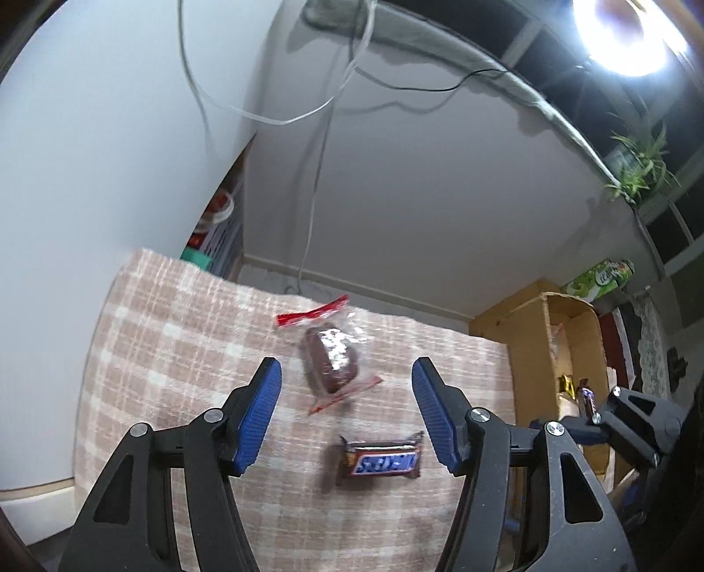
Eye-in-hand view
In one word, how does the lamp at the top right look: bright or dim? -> Bright
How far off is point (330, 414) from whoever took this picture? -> From the viewpoint of this photo, point (330, 414) is 18.5 centimeters away.
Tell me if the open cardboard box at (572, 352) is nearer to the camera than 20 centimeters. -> no
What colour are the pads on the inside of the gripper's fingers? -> The pads are blue.
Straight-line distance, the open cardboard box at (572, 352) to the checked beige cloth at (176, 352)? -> The distance separating the open cardboard box at (572, 352) and the checked beige cloth at (176, 352) is roughly 47.2 centimeters.
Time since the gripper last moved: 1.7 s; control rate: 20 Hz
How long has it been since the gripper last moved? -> 1.7 s
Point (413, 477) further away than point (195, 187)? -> no
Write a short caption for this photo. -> Robot gripper above two wrapped snacks
